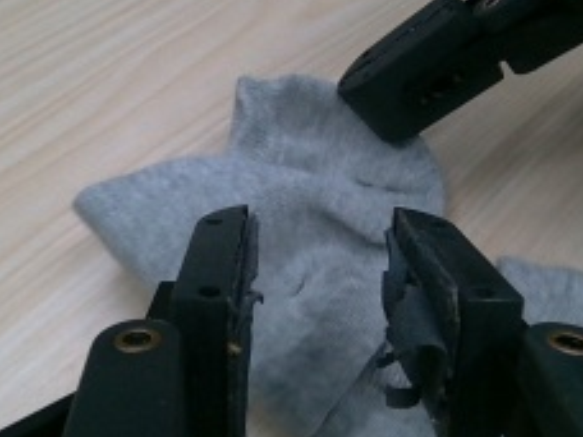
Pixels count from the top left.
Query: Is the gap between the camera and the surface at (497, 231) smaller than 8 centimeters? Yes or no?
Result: No
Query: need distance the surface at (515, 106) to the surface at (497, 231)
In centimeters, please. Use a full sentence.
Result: A string stretched from the surface at (515, 106) to the surface at (497, 231) would measure 5.5 centimeters.
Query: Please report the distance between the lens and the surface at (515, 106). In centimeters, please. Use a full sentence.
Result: In this image, the depth of the surface at (515, 106) is roughly 19.7 centimeters.
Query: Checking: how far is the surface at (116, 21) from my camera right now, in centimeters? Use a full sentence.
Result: The surface at (116, 21) has a depth from the camera of 22.3 centimeters.
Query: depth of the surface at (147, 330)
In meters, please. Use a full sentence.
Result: The camera sees the surface at (147, 330) at a depth of 0.069 meters.
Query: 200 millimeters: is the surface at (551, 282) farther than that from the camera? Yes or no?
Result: No
